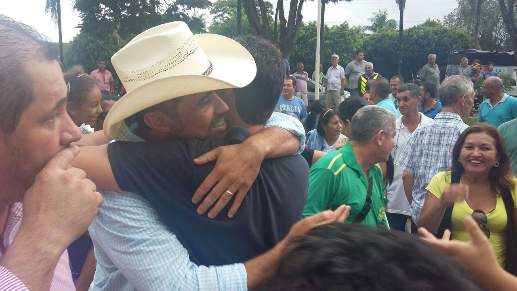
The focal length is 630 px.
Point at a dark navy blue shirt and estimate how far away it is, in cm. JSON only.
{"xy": [183, 180], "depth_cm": 137.1}
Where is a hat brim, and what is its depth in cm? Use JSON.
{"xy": [182, 85], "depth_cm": 138.2}
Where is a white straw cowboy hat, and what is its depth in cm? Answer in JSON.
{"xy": [175, 69], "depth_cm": 143.3}
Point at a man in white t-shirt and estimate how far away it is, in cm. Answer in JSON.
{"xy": [401, 139], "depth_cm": 387.5}
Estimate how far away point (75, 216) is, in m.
1.274
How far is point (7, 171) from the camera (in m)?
1.276
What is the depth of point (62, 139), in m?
1.340
